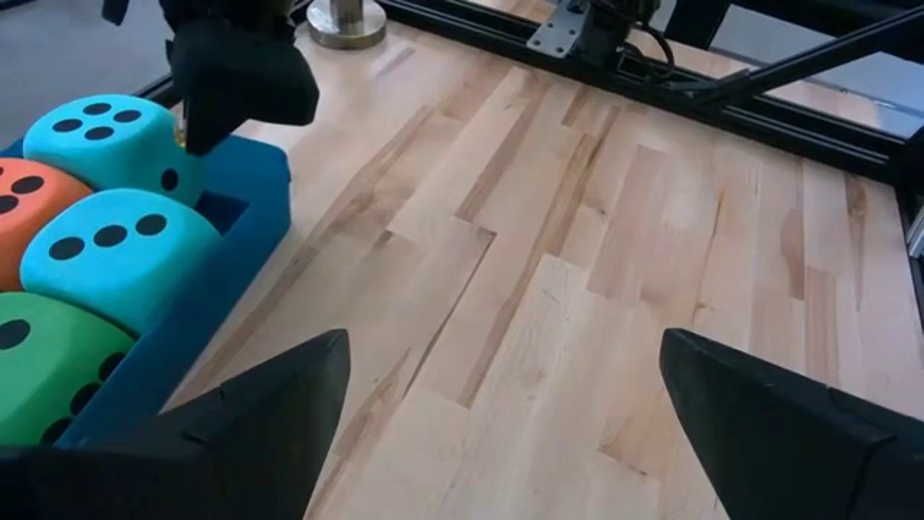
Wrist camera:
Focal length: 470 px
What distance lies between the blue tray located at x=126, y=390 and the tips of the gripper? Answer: 250 mm
